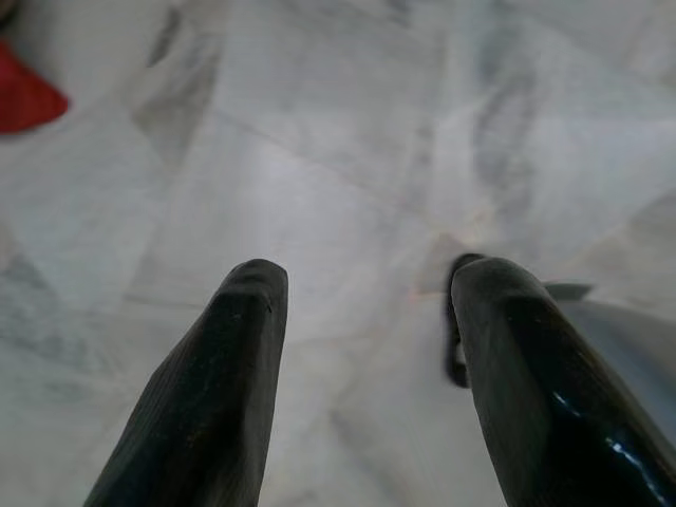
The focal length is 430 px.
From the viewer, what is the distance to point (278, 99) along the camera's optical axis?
2.099 ft

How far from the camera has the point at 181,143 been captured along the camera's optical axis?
0.671m

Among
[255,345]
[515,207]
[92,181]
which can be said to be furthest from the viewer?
[92,181]

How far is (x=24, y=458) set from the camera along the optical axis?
81.2cm

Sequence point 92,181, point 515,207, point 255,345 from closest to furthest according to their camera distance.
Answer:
point 255,345, point 515,207, point 92,181

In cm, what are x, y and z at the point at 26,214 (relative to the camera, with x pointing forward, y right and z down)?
(81.6, -61.0, -7.6)

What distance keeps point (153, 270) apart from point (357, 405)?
39.2 cm

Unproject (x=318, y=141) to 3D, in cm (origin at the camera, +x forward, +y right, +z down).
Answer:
(63.7, -3.7, -17.0)

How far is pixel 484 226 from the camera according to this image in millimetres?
615

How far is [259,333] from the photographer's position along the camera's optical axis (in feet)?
0.222

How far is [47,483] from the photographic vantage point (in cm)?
81.1

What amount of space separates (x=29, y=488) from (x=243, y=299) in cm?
104.2

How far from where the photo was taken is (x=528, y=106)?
0.607m

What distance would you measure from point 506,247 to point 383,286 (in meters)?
0.185

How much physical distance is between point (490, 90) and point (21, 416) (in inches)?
39.35

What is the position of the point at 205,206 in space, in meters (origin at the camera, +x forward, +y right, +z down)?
(0.661, -0.214, -0.074)

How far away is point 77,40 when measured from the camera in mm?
790

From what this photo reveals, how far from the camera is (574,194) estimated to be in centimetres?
60.1

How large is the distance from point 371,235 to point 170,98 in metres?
0.390

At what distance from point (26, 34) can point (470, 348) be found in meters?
1.091

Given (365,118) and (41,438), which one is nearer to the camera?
(365,118)

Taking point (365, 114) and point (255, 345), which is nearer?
point (255, 345)
